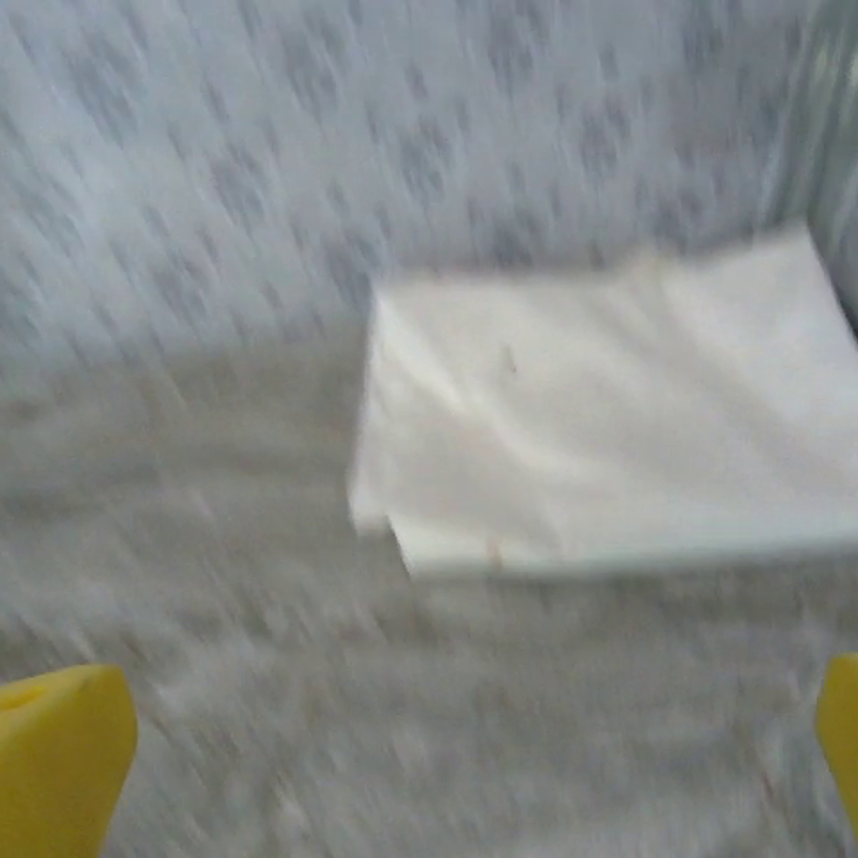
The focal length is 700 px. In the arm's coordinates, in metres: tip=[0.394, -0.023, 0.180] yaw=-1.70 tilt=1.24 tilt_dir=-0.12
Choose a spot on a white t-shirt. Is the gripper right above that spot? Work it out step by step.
White t-shirt: pixel (646, 429)
Spot straight below the gripper: below the image
Error right in the image ~ 0.084 m
Error up in the image ~ 0.213 m
Image right, in the arm's axes = (cos(yaw), sin(yaw)) = (cos(-1.70), sin(-1.70)) = (-0.129, -0.992)
Image up, in the arm's axes = (-sin(yaw), cos(yaw)) = (0.992, -0.129)
Move = error right * image right + error up * image up = 0.084 * (-0.129, -0.992) + 0.213 * (0.992, -0.129) = (0.200, -0.111) m
Target = tip + move = (0.394, -0.023) + (0.200, -0.111) = (0.594, -0.134) m
Length of the move = sqrt(0.200**2 + (-0.111)**2) = 0.229 m
Lined up (within 0.02 m)? 0.229 >= 0.02, so no
